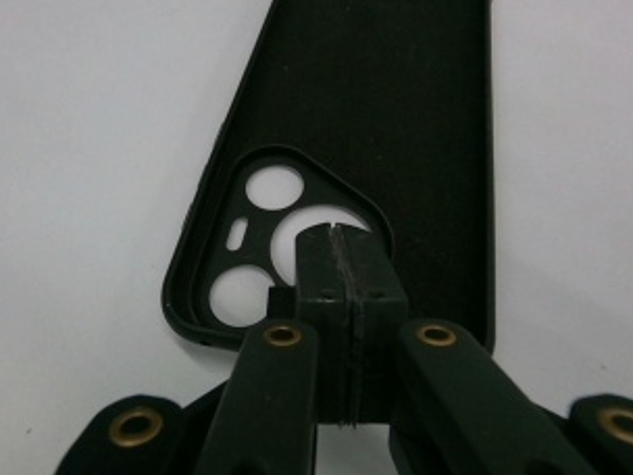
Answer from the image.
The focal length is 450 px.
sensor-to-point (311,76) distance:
0.16 m.
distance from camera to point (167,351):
0.11 m.
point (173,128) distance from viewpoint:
0.15 m.
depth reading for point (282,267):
0.12 m.
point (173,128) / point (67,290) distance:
0.06 m.
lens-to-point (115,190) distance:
0.14 m.
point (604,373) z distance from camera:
0.11 m.
